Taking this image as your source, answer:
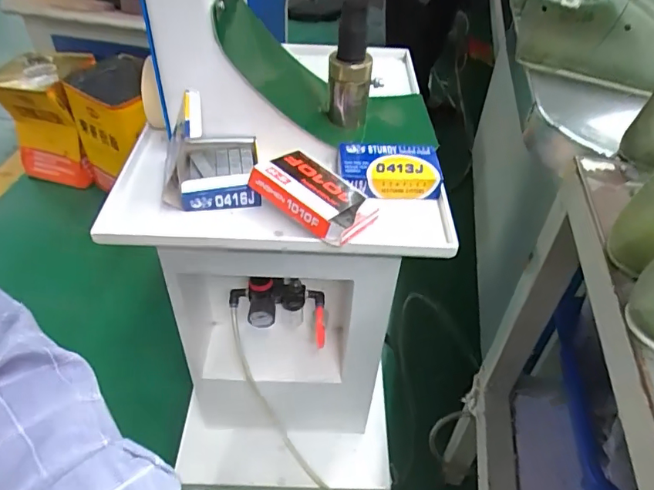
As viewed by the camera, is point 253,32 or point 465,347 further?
point 465,347

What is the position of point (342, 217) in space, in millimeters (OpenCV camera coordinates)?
(16, -29, 525)

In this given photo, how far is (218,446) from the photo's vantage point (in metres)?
0.902

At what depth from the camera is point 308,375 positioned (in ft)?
2.696

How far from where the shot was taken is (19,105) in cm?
139.6

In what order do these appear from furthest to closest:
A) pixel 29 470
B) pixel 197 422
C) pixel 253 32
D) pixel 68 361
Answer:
pixel 197 422
pixel 253 32
pixel 68 361
pixel 29 470

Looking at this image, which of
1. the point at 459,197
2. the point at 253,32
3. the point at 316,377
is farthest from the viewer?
the point at 459,197

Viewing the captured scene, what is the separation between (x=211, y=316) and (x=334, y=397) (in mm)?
250

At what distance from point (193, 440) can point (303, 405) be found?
221 millimetres

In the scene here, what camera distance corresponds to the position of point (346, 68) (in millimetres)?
585

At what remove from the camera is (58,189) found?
1.547 meters

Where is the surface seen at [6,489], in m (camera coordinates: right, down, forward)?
(-0.149, 0.114, 0.233)

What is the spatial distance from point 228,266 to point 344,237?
0.183 m

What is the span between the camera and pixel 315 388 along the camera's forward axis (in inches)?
32.25

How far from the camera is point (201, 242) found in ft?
1.724

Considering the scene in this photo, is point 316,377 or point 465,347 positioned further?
point 465,347

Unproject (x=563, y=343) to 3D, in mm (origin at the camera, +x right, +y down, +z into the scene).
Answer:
(339, 141, 717)

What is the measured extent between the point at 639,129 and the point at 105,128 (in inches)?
48.79

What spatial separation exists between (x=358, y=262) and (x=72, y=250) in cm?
108.5

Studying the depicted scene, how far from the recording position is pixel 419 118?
0.752 m

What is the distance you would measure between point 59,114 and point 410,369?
1161 mm

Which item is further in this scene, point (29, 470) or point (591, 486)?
point (591, 486)

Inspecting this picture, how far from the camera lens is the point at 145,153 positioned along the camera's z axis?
62.5 centimetres
